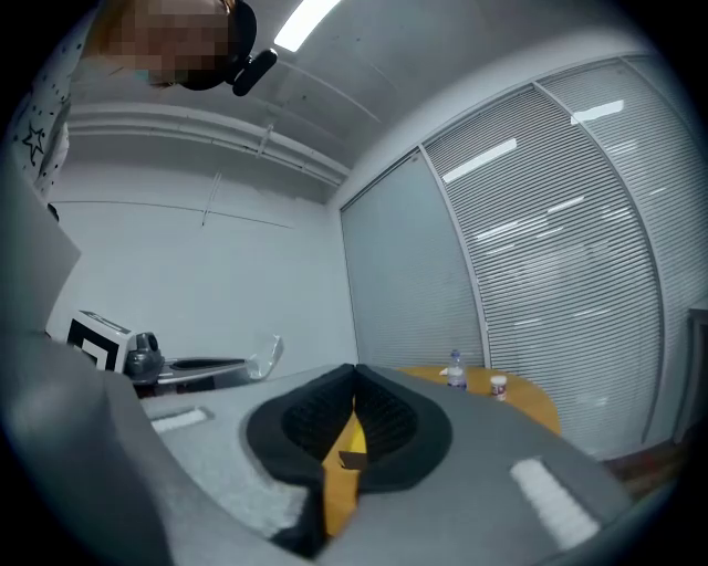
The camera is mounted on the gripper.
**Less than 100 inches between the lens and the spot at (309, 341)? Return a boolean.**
true

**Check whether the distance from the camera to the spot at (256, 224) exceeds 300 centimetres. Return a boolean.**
false

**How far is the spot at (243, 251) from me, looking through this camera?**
~135.6 centimetres

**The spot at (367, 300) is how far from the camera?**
~151.9 centimetres

